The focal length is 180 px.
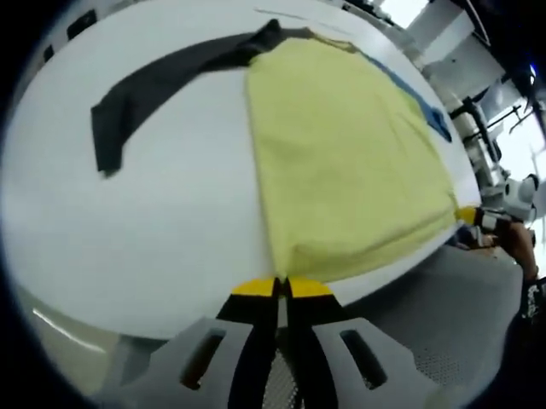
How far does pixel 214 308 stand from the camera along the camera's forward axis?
0.103m

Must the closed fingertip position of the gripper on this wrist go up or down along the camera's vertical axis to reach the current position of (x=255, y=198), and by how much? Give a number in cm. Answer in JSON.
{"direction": "up", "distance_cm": 5.2}

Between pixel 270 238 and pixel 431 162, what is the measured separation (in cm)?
29.3

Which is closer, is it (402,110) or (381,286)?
(381,286)

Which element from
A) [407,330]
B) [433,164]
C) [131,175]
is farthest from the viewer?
[433,164]

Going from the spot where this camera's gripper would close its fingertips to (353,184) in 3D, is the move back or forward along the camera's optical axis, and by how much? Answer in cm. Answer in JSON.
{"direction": "forward", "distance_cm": 3.2}

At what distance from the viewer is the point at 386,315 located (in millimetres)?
134

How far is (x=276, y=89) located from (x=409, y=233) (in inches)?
8.37

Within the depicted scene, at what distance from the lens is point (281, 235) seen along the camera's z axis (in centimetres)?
12.7

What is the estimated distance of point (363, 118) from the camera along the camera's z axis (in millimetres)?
189

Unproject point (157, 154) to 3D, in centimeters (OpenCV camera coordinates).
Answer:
(-9.9, -3.7, 11.9)

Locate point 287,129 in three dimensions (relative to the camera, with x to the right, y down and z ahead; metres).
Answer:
(0.006, -0.063, 0.153)

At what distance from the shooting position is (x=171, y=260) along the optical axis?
0.340ft

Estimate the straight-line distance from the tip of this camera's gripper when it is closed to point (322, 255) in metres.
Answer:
0.036

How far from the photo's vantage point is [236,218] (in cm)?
12.4

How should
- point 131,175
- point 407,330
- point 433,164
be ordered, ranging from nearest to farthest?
point 131,175
point 407,330
point 433,164

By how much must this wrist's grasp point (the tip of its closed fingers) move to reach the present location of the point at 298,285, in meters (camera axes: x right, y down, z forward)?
(0.013, 0.000, -0.027)

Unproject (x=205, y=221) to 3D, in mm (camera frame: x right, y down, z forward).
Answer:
(-52, 15, 117)

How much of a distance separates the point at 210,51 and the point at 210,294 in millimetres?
253

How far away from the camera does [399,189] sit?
173 mm

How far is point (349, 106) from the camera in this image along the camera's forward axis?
18.7 cm

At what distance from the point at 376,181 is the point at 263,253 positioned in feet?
0.428

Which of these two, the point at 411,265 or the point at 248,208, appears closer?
the point at 248,208

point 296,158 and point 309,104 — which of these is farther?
point 309,104

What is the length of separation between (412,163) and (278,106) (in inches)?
7.60

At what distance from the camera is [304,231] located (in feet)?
0.429

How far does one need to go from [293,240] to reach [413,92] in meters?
0.488
